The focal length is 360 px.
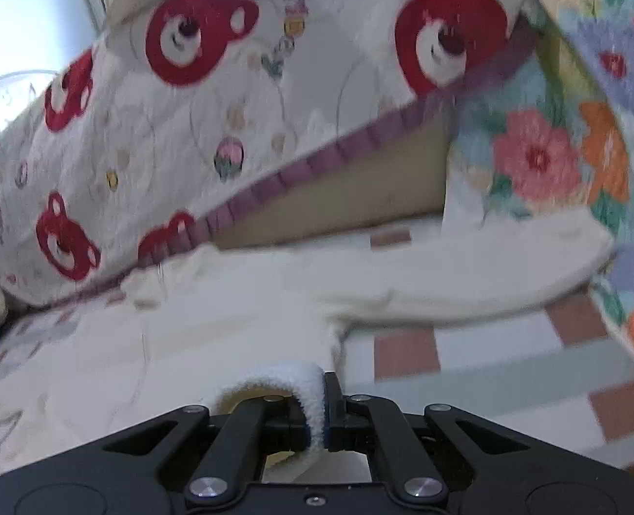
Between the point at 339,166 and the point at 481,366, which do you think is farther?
the point at 339,166

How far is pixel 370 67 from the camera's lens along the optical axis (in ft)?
1.727

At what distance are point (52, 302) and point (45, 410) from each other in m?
0.599

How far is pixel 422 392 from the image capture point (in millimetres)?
320

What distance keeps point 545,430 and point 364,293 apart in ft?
0.843

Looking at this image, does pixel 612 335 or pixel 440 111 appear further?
pixel 440 111

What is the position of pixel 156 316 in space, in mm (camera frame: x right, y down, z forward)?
(-273, 96, 572)

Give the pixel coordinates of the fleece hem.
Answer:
(303,387)

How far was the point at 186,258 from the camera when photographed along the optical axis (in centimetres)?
66.8

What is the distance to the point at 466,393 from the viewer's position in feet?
0.989

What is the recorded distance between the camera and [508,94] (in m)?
0.486

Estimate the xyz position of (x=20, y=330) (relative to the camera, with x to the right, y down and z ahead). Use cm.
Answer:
(-91.6, 19.1, 83.0)

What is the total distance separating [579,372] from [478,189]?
1.210 feet

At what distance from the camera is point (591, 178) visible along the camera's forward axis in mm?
448

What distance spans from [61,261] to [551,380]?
1.082m

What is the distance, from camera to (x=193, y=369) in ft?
1.371

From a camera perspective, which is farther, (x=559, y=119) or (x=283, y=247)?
(x=283, y=247)

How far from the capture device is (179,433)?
0.072m
